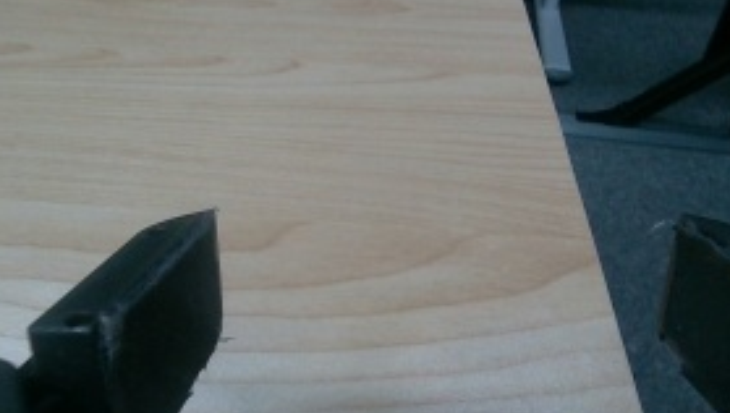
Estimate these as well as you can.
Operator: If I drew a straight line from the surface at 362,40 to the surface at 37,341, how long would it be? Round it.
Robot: 9 inches
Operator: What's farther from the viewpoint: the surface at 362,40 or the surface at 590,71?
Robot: The surface at 590,71
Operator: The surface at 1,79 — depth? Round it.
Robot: 9 inches
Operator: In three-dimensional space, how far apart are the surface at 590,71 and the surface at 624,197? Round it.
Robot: 18 inches
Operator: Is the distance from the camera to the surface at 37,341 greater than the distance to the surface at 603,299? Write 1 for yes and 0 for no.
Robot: 0
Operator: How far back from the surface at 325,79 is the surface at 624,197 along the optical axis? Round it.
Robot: 35 inches
